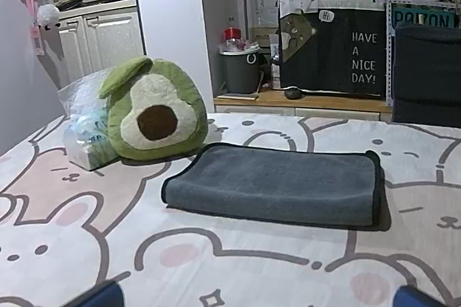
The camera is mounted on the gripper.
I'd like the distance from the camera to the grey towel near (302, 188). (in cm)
That's 58.6cm.

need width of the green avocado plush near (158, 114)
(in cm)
About 16.8cm, judging by the image.

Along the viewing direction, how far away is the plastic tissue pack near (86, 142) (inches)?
I'd estimate 27.2in.

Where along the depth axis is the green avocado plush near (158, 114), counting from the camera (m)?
Estimated at 0.692m.

